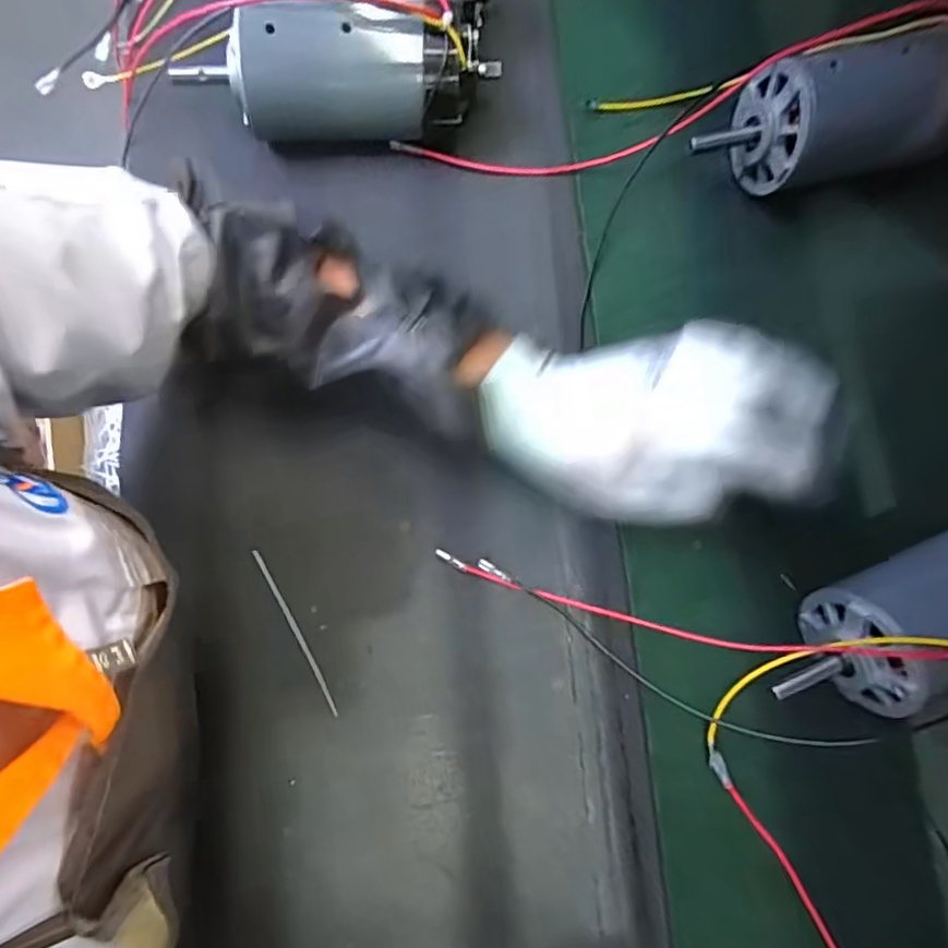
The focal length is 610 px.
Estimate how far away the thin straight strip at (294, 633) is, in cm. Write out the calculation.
Opposite edges: (254, 549), (338, 715)
Physical size ≈ 12.4 cm
Apparent size = sqrt((338 - 254)^2 + (715 - 549)^2) = 186 px
Depth = focal length * physical size / apparent size = 610 * 12.4 / 186 = 40.7 cm
